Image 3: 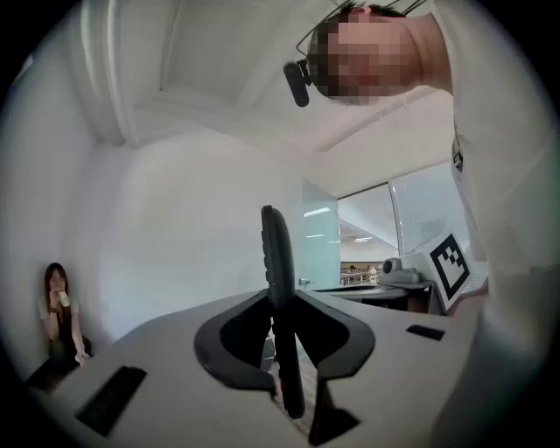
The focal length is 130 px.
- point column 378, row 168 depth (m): 1.545
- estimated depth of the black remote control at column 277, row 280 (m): 0.094
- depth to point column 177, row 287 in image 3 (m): 0.820
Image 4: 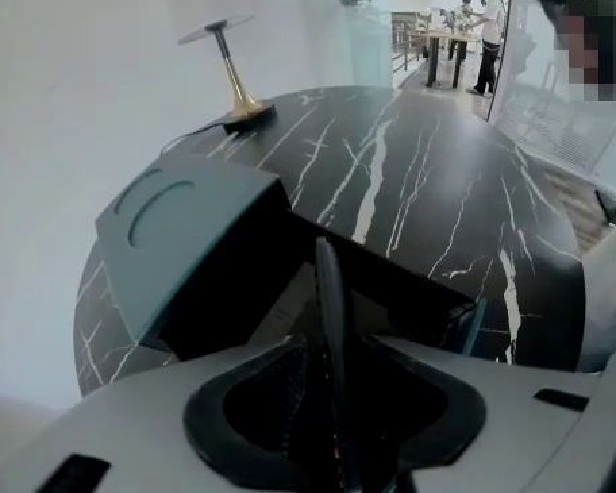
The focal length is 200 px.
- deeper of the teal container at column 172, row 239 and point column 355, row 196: point column 355, row 196
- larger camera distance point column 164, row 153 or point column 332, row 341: point column 164, row 153
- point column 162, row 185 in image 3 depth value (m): 0.877
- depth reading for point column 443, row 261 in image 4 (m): 0.150
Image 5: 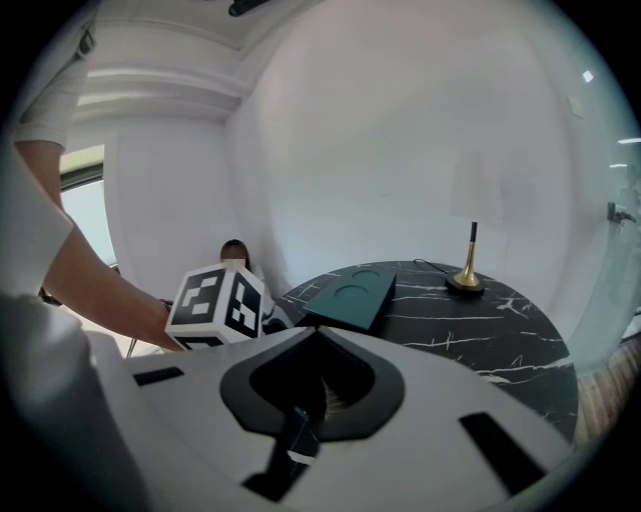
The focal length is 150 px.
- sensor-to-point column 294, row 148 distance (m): 0.754
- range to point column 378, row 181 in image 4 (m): 0.219
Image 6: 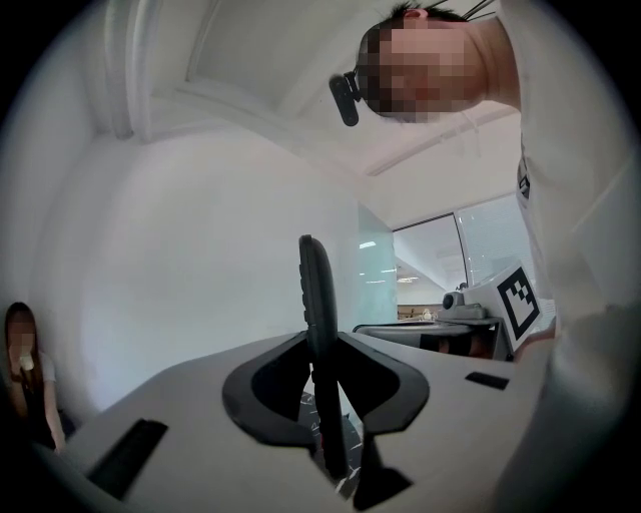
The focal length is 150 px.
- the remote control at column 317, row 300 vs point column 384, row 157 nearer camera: remote control at column 317, row 300
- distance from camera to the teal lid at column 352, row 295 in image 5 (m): 0.336
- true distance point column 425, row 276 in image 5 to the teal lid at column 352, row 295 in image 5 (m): 0.342
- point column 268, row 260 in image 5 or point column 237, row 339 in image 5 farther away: point column 268, row 260 in image 5
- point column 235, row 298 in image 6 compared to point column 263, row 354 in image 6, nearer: point column 263, row 354 in image 6
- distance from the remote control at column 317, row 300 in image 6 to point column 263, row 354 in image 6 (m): 0.045
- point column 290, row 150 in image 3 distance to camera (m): 2.053
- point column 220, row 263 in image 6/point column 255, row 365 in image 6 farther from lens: point column 220, row 263 in image 6
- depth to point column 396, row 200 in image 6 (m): 1.989
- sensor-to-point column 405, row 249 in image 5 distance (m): 0.623
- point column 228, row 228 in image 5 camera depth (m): 1.252
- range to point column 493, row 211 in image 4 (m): 0.159
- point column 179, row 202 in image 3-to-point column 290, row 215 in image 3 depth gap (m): 0.605
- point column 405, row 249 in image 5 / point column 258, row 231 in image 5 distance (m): 1.046
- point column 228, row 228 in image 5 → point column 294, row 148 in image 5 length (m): 0.929
